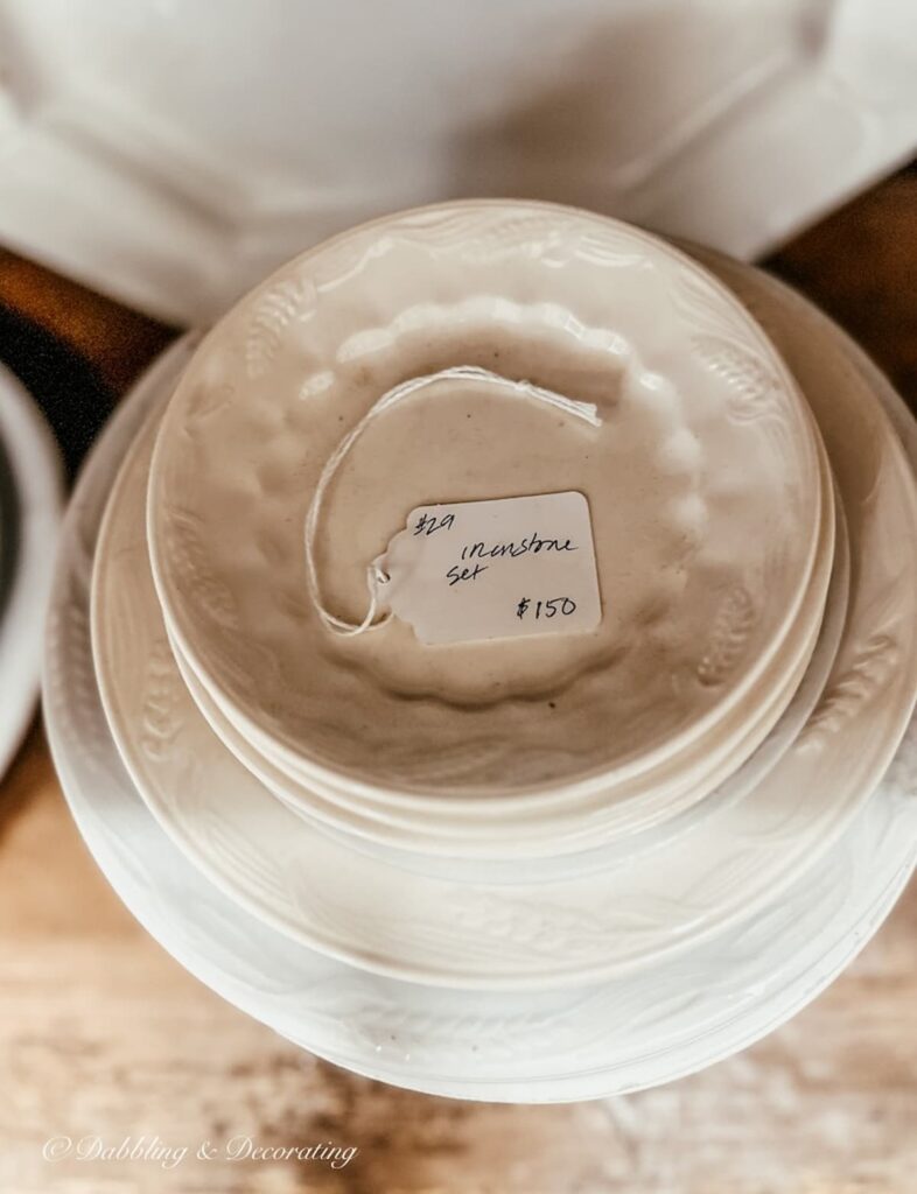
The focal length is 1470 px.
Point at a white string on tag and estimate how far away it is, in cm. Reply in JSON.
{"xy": [351, 440], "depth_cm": 33.6}
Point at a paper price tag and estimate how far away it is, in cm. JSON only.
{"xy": [494, 568], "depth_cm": 32.0}
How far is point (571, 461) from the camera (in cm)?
33.2
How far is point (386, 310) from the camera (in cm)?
34.5
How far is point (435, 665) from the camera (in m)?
0.314
